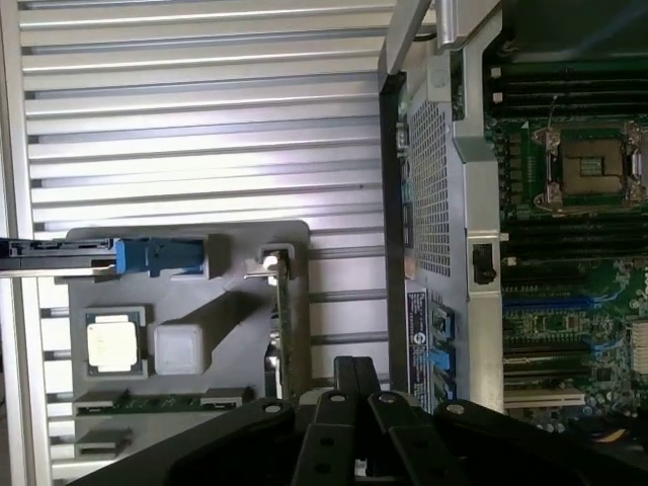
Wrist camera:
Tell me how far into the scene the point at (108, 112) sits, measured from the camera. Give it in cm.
36.3 cm from the camera.
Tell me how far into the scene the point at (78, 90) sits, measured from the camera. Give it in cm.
36.3 cm from the camera.
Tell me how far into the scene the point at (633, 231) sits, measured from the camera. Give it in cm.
33.8 cm from the camera.
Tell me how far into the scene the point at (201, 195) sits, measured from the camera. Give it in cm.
36.5 cm from the camera.
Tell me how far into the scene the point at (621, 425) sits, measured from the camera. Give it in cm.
31.5 cm from the camera.
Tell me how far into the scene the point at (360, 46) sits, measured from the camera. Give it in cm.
35.7 cm from the camera.
